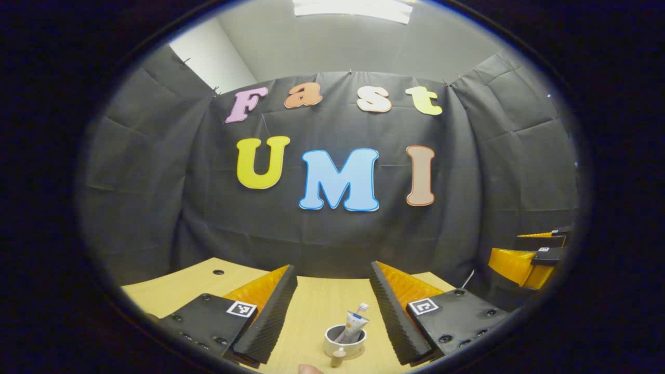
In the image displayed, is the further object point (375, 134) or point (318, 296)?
point (375, 134)

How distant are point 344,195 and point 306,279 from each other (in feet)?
1.67

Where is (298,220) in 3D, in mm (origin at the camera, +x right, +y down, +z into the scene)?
(-165, 161, 802)

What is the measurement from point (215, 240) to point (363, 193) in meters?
0.93

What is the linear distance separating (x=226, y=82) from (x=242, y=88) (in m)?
0.98

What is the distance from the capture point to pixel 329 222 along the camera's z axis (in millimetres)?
790

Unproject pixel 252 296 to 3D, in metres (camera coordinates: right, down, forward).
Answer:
(-0.052, 0.078, 0.078)

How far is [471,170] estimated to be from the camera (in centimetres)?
65.0

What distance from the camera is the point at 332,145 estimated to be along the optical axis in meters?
0.85

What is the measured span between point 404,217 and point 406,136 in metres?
0.49

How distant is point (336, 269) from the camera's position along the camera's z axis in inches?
29.66

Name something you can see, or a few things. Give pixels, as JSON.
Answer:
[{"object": "wooden desktop", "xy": [176, 291]}, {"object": "toothpaste tube", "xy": [355, 326]}]

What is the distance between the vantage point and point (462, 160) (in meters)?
0.67

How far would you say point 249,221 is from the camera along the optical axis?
814mm

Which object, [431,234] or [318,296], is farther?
[431,234]

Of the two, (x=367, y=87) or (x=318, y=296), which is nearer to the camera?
(x=318, y=296)

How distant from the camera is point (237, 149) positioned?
0.89 m

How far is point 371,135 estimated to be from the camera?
0.83m
